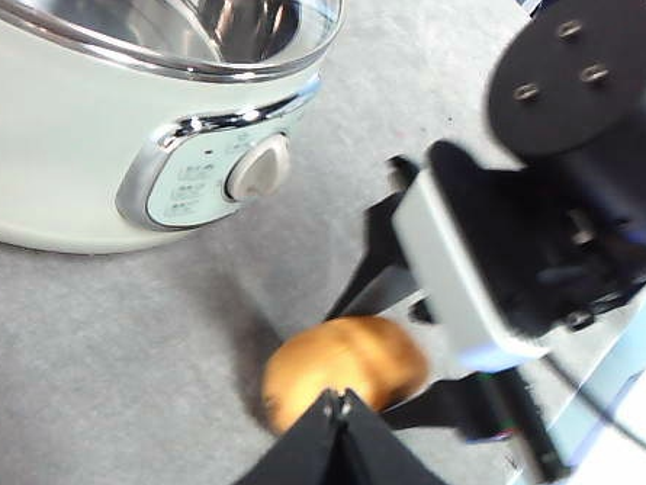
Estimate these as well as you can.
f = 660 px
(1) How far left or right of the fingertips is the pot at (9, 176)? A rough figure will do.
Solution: left by 5 inches
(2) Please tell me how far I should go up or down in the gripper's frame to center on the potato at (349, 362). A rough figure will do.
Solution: down by 3 inches
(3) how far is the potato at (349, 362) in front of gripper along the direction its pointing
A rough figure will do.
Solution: ~6 inches
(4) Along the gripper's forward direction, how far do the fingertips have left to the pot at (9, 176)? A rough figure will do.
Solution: ~6 inches
